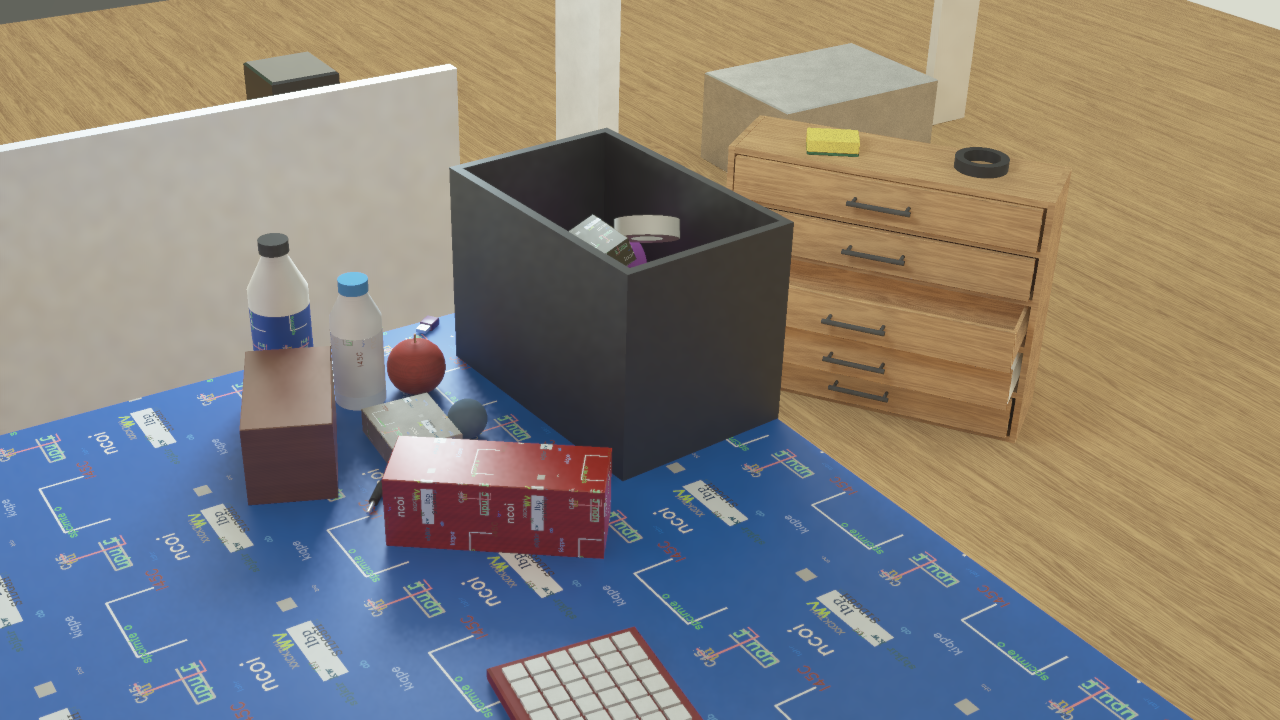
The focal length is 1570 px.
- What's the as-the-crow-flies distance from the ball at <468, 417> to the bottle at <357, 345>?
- 0.14 m.
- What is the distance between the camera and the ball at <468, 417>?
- 1.53 m.
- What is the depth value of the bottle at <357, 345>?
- 1.56 m.
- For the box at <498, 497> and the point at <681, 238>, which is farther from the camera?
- The point at <681, 238>.
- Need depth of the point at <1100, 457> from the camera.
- 3.26 m.
